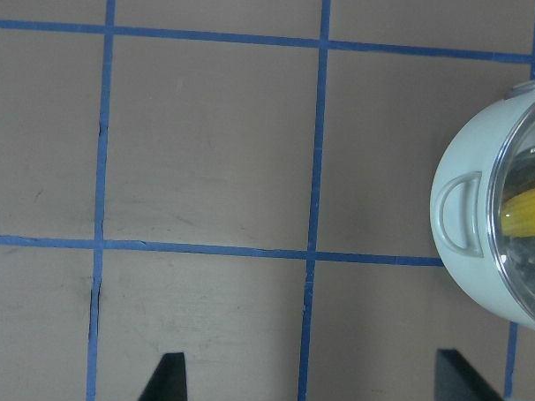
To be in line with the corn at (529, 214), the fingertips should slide 22.8 cm right.
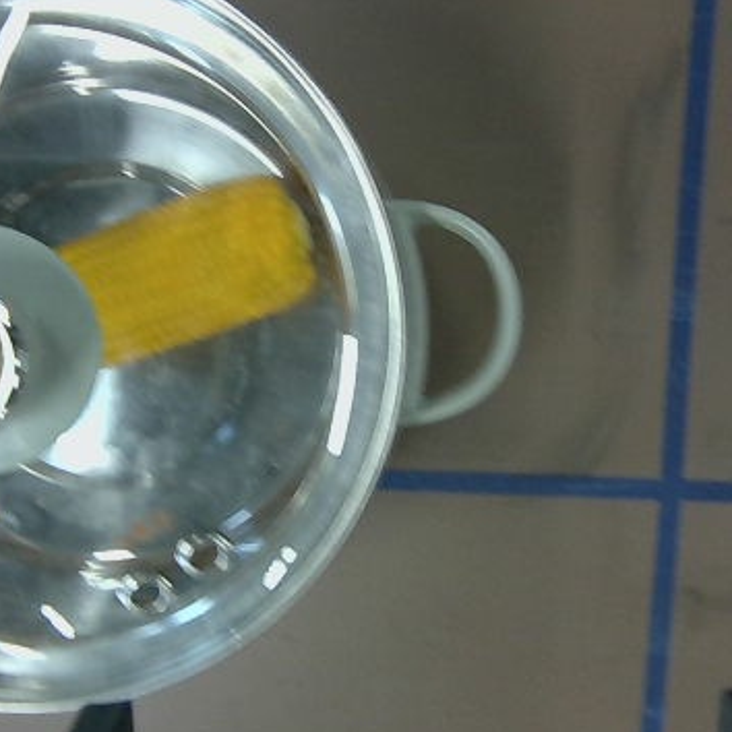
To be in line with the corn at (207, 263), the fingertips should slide 6.0 cm left.
